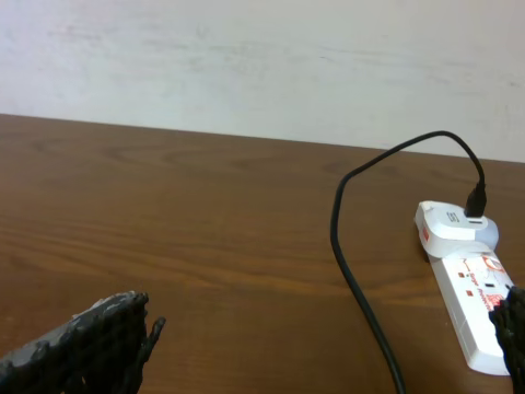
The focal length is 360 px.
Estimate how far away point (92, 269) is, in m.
0.323
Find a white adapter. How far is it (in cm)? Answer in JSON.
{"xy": [457, 236], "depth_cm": 32.9}
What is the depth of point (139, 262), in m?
0.336
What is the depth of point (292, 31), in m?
0.520
